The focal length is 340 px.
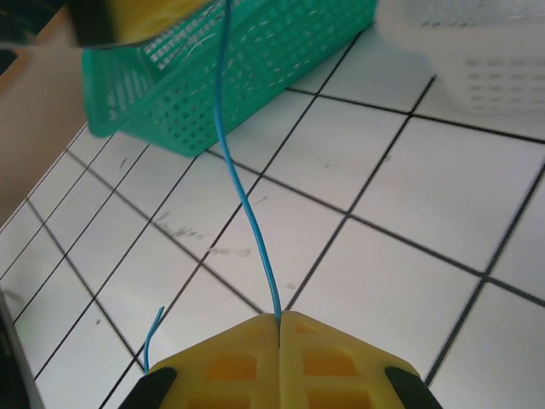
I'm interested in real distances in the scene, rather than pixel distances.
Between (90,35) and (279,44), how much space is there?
22.3 centimetres

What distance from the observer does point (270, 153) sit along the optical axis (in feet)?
1.085

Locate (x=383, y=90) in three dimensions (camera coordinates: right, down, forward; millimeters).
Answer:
(100, -105, 300)

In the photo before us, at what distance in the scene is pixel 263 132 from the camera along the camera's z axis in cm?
34.8

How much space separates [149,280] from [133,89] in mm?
235

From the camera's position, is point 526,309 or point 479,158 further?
point 479,158

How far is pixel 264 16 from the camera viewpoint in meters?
0.274

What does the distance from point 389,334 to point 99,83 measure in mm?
366

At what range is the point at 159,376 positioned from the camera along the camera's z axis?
6.1cm

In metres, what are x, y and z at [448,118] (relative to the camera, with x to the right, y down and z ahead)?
(0.136, -0.070, 0.258)

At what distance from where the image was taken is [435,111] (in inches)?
10.48

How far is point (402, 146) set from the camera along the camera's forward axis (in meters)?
0.267

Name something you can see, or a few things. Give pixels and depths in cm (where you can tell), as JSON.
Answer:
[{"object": "blue cable", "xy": [246, 203]}, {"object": "teal basket", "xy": [290, 59], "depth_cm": 32.7}]

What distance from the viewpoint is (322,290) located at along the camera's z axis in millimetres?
245

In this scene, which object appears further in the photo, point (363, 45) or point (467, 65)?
point (363, 45)

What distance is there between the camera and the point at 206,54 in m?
0.273

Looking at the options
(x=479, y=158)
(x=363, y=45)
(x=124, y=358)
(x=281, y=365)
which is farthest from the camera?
(x=363, y=45)

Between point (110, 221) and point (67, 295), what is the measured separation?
0.309 feet
